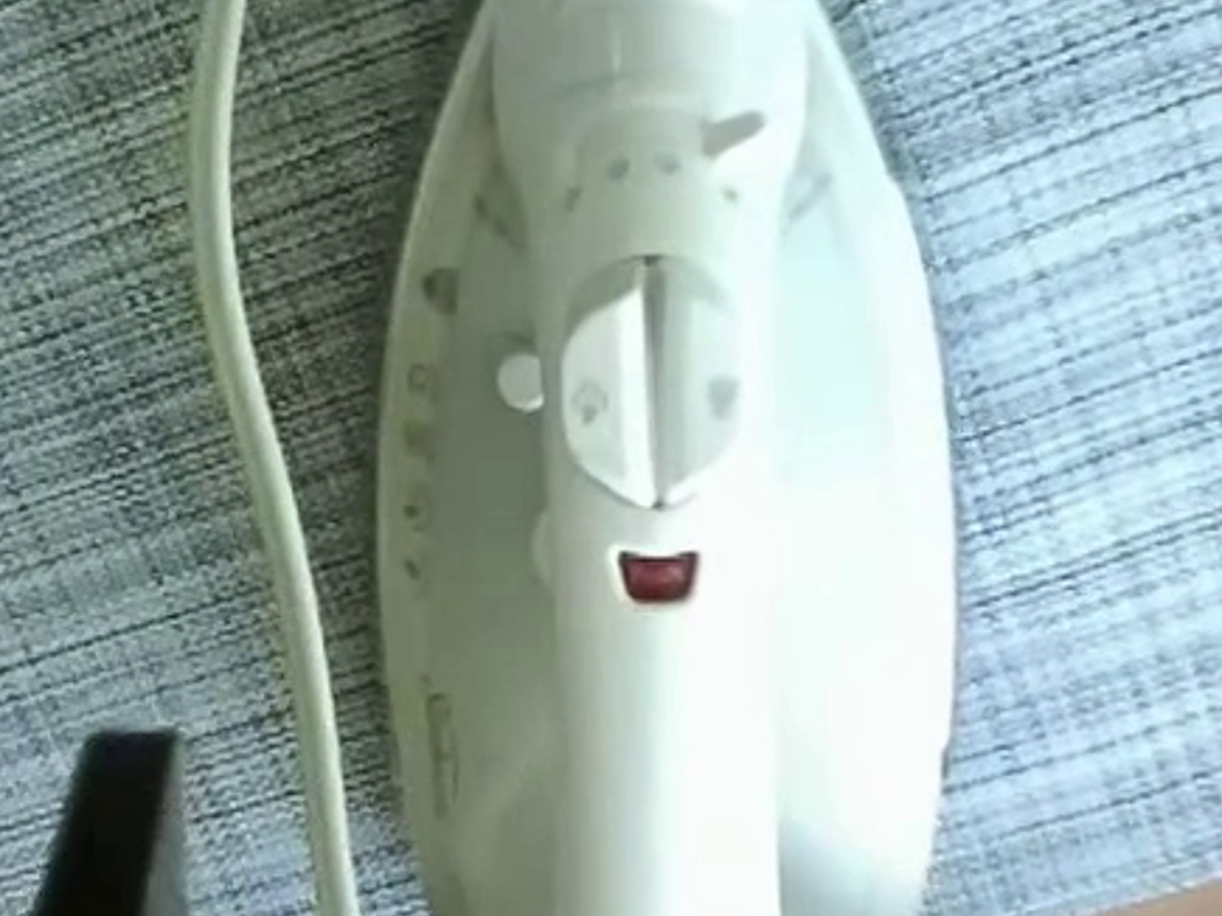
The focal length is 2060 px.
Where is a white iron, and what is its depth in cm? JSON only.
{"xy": [661, 377], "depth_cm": 29.2}
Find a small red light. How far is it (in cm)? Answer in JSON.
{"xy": [647, 574], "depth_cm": 30.4}
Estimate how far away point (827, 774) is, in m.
0.366
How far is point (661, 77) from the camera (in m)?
0.318
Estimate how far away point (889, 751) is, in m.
0.375
